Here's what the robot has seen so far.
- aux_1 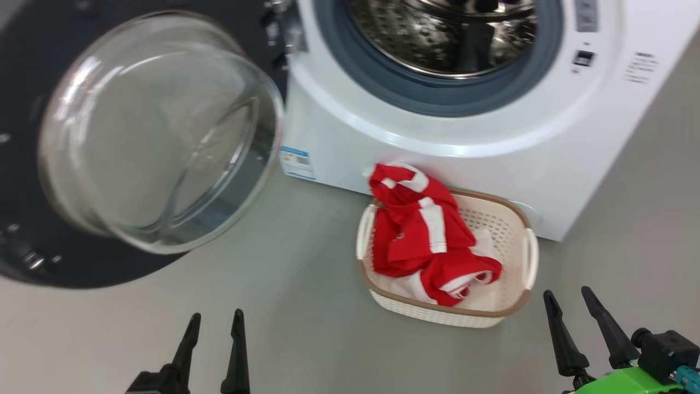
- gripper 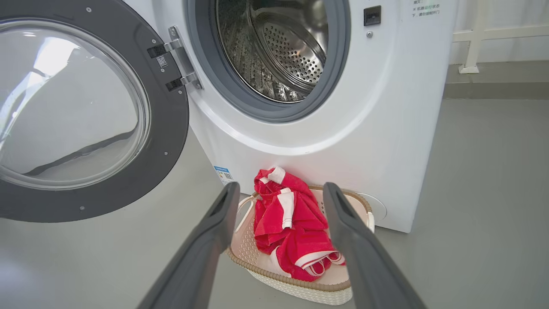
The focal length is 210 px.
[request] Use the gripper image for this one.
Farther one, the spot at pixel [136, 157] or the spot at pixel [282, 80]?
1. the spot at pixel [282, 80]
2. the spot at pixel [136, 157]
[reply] 1.
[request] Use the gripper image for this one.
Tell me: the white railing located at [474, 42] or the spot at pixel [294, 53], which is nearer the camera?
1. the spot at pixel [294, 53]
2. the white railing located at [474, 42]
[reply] 1.
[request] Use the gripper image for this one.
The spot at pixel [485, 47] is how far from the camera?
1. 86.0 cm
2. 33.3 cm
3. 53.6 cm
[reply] 1.
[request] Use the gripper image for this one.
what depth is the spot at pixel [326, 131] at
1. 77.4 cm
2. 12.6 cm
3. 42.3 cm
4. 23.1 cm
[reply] 3.
